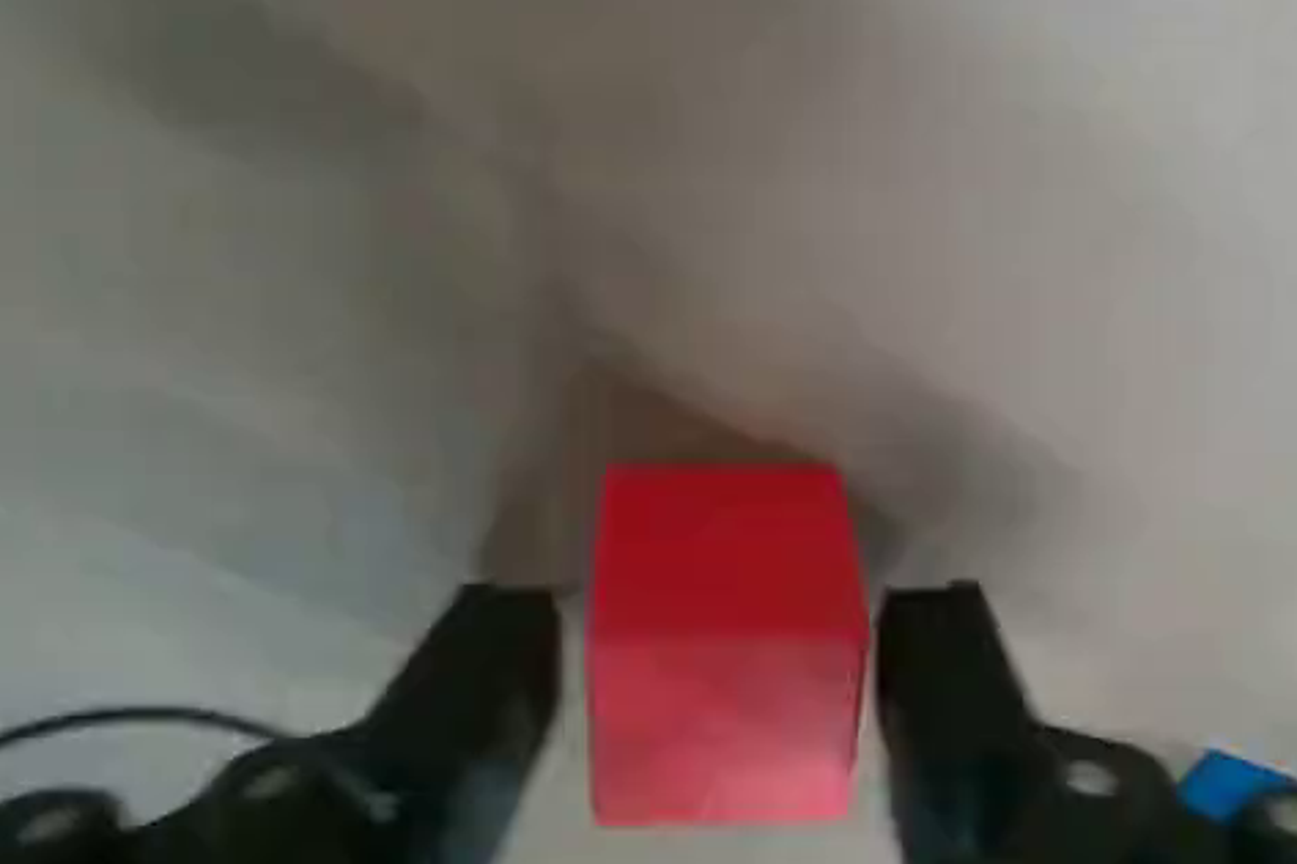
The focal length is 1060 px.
true length of the red magnetic block: 4.7 cm
the red magnetic block span across: 3.3 cm
the red magnetic block distance from lens: 13.1 cm
